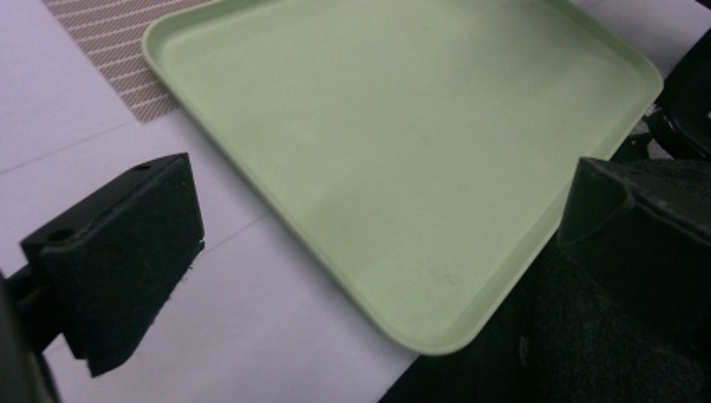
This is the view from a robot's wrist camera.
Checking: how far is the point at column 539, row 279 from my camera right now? Roughly 0.264 m from the viewpoint.
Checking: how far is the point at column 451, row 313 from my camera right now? Roughly 0.190 m from the viewpoint.
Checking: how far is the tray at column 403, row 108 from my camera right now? Roughly 0.256 m from the viewpoint.
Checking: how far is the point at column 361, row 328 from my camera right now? Roughly 0.179 m from the viewpoint.
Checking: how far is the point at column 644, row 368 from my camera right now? Roughly 0.204 m from the viewpoint.
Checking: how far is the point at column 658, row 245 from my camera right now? Roughly 0.061 m from the viewpoint.
